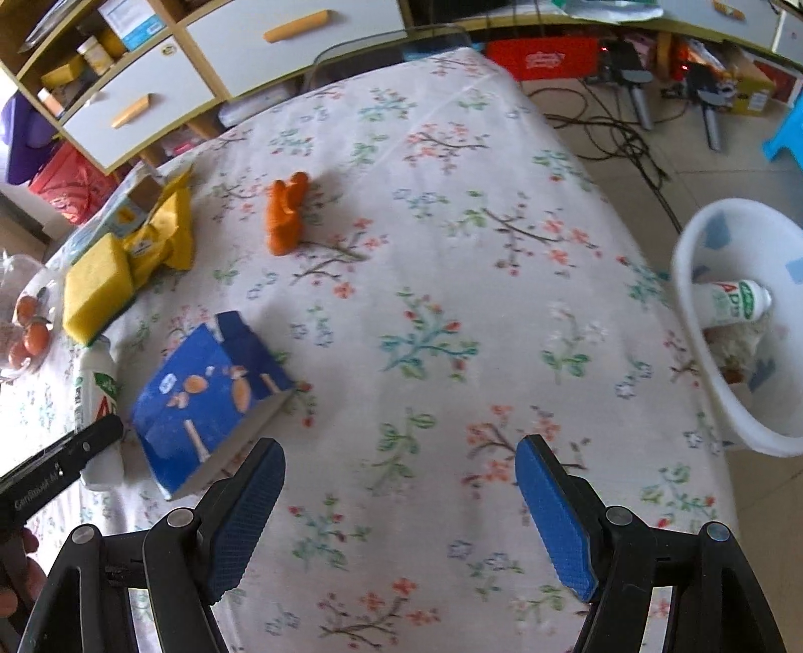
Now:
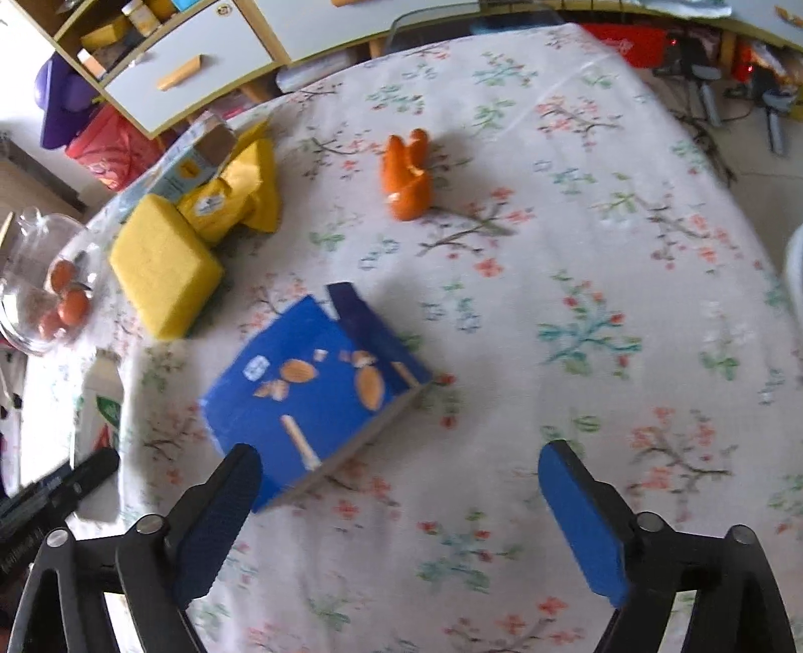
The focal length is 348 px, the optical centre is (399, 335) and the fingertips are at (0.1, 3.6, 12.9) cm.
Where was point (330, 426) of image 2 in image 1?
[215, 426]
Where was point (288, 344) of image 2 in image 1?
[189, 363]
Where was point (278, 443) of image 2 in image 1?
[182, 442]
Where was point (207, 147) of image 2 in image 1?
[139, 196]
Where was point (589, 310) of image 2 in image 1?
[427, 321]
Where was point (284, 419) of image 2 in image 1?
[186, 422]
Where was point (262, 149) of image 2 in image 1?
[180, 198]
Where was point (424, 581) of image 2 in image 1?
[298, 559]
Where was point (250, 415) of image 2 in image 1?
[164, 421]
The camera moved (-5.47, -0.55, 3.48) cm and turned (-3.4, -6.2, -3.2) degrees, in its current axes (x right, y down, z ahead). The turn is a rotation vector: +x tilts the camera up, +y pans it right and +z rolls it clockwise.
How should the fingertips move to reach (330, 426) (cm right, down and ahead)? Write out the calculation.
Same point in image 1: (215, 426)
Lens distortion: too large to triangulate
Estimated depth: about 13.8 cm
Right of the camera: about -2.9 cm
Down from the camera: about 3.7 cm
From the fingertips = (right, down, depth) - fingertips = (-2.9, 3.7, 13.8) - (0.1, 3.6, 12.9) = (-3.0, 0.1, 0.9) cm
Would the fingertips close on that exact spot? maybe
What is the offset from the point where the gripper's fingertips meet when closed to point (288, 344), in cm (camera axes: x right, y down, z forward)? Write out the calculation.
Same point in image 1: (189, 363)
Lens distortion: too large to triangulate
Estimated depth: about 15.5 cm
Right of the camera: about -5.1 cm
Down from the camera: about 0.4 cm
From the fingertips = (right, down, depth) - fingertips = (-5.1, 0.4, 15.5) - (0.1, 3.6, 12.9) = (-5.2, -3.2, 2.6) cm
Would the fingertips close on that exact spot? no
